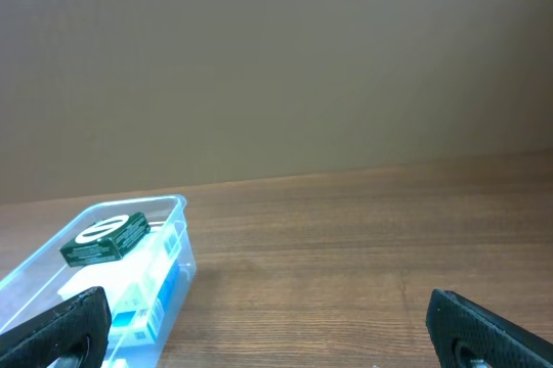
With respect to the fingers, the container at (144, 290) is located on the left.
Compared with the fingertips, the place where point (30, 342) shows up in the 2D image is lower.
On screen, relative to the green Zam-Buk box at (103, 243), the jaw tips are lower.
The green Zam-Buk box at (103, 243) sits 0.290 metres from the gripper's fingertips.
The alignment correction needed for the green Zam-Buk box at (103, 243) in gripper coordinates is 0.173 metres left and 0.120 metres down.
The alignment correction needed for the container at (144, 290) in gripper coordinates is 0.123 metres left and 0.145 metres down.
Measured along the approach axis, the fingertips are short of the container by 0.163 metres.
